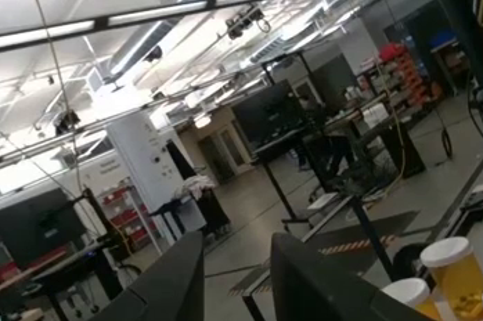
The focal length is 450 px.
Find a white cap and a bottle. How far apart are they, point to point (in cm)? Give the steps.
White cap: at (450, 256), depth: about 44.7 cm
Bottle: at (468, 281), depth: about 44.2 cm
Offset across the image: about 2.9 cm
Depth offset = 44.7 - 44.2 = 0.5 cm
Distance = sqrt(offset across the image^2 + depth offset^2) = sqrt(2.9^2 + 0.5^2) = 2.9 cm
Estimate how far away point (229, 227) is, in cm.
484.9
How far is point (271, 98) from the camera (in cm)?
383.6
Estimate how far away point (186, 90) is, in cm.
494.2
